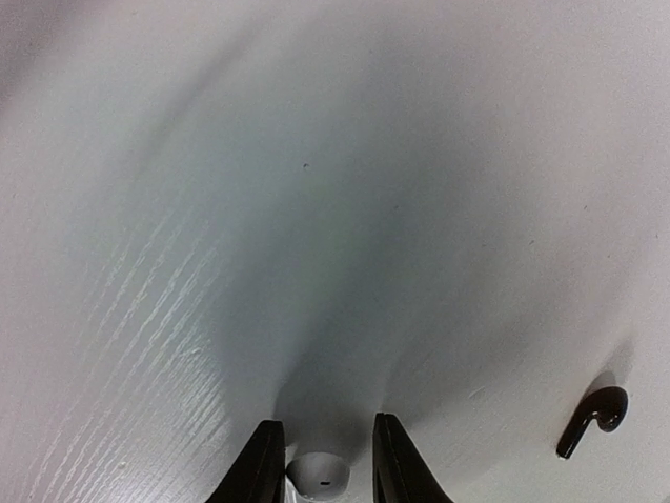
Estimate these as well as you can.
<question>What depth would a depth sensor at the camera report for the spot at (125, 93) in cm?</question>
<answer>8.4</answer>
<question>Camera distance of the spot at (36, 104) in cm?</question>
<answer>8.3</answer>
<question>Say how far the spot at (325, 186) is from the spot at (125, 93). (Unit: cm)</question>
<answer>6.4</answer>
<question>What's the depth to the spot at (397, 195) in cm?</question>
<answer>9.0</answer>
